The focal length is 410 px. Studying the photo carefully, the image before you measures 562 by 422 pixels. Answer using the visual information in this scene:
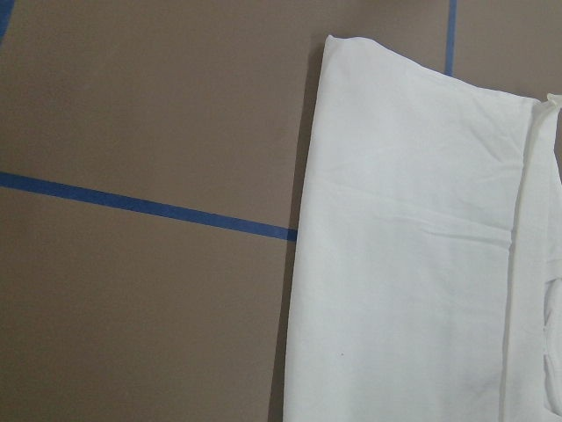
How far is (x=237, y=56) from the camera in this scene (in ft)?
1.148

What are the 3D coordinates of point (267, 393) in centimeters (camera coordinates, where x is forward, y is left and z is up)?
(32.1, 1.1, -14.1)

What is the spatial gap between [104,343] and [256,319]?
11.2 cm

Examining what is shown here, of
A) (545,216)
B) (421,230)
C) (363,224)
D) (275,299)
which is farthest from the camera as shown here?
(545,216)

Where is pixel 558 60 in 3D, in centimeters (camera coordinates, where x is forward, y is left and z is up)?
(49.3, -33.7, 18.6)

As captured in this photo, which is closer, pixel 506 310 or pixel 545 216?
pixel 506 310

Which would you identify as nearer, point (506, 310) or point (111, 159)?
point (111, 159)

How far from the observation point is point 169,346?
0.990 ft

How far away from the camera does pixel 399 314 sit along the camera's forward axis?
0.367 metres

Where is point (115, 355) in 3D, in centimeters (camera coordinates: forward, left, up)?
(28.9, 11.7, -10.1)

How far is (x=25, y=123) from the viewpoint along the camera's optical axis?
289 millimetres

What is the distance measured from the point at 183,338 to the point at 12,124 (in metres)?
0.196

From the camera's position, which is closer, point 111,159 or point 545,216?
point 111,159

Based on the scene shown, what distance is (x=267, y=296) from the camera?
1.087ft

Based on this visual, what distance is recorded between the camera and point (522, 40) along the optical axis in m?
0.475

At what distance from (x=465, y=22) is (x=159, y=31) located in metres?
0.330

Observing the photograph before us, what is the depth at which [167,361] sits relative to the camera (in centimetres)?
30.0

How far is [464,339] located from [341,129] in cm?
23.1

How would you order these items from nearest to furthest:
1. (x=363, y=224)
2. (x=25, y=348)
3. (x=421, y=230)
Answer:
(x=25, y=348)
(x=363, y=224)
(x=421, y=230)

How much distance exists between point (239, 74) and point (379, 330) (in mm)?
252

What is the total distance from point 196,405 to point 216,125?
8.56 inches

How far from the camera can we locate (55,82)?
11.76 inches

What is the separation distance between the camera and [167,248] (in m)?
0.310
